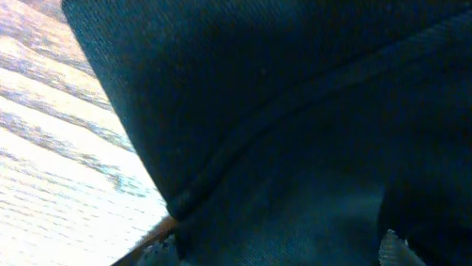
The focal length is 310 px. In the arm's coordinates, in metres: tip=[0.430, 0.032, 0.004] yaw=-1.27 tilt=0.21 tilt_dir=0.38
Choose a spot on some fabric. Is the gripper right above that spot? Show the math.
Fabric: at (320, 102)
Where the gripper would land: (280, 226)
Gap right in the picture ≈ 0.012 m
Gap up in the picture ≈ 0.043 m
Picture right, in the arm's axes = (cos(yaw), sin(yaw)) = (cos(-1.27), sin(-1.27)) = (0.296, -0.955)
Picture up, in the arm's axes = (-sin(yaw), cos(yaw)) = (0.955, 0.296)
Move = gap right × picture right + gap up × picture up = 0.012 × (0.296, -0.955) + 0.043 × (0.955, 0.296) = (0.045, 0.001) m
Goal = tip + move = (0.430, 0.032) + (0.045, 0.001) = (0.475, 0.033) m
Length of the move = √(0.045² + 0.001²) = 0.045 m
Lined up (within 0.02 m)? 0.045 ≥ 0.02, so no
